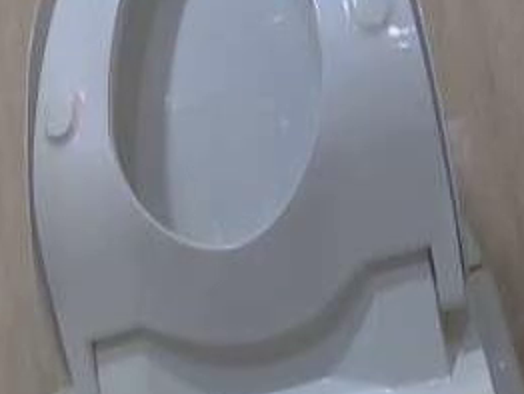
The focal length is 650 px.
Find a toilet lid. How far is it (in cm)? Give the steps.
Pixel: (241, 153)
Opposite edges: (31, 117), (421, 27)
Span in the image = sqrt((421 - 31)^2 + (117 - 27)^2) = 400 px
Physical span ≈ 36.3 cm
Depth = focal length * physical span / span in the image = 650 * 36.3 / 400 = 59.0 cm
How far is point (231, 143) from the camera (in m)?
0.630
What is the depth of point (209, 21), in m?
0.665
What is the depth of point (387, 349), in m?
0.528
